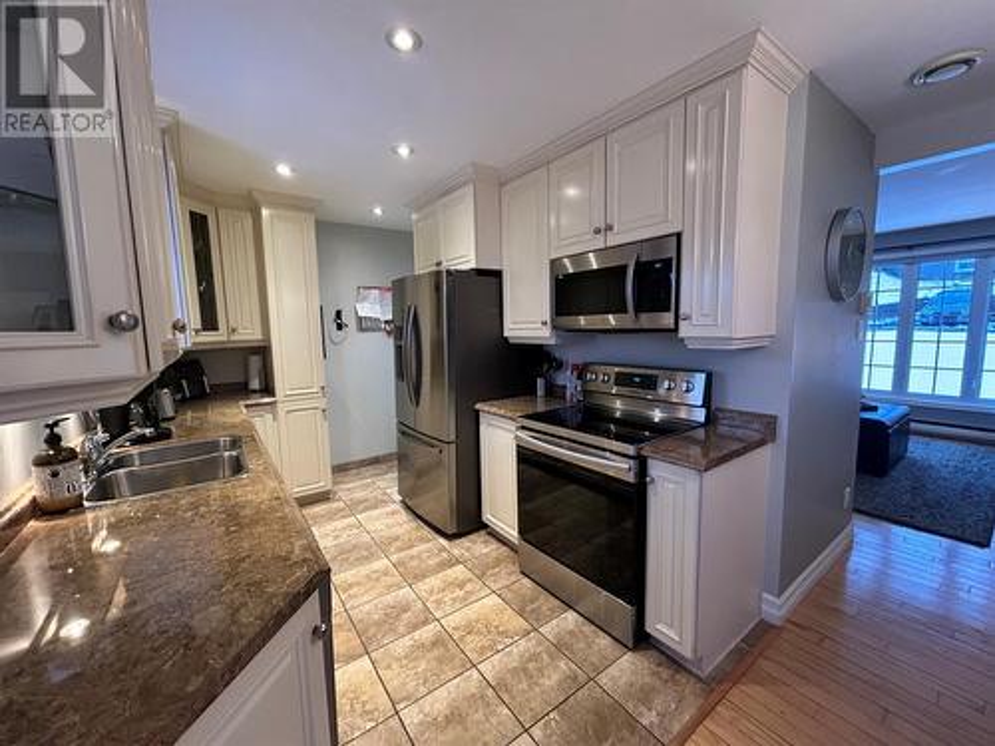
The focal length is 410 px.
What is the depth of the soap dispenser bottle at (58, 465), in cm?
121.3
